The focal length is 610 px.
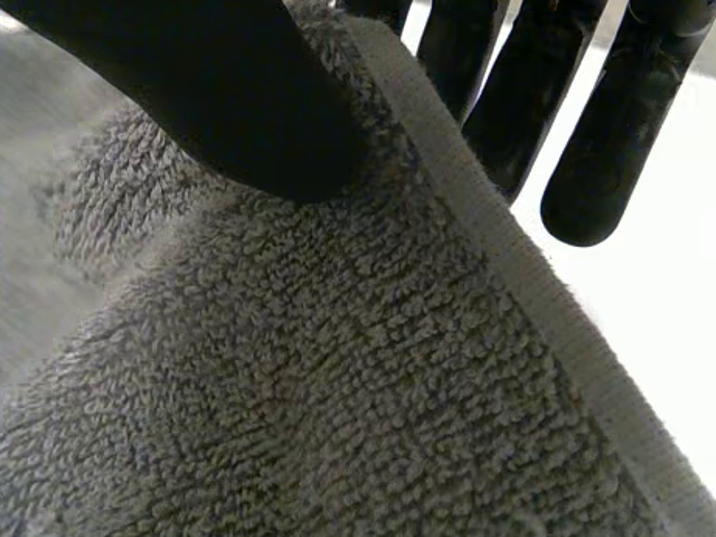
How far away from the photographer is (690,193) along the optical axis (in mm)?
386

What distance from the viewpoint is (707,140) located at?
0.434 m

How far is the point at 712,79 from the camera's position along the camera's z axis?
56.5 cm

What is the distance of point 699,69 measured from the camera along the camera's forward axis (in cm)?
57.6

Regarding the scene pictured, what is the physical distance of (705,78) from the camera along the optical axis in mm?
565
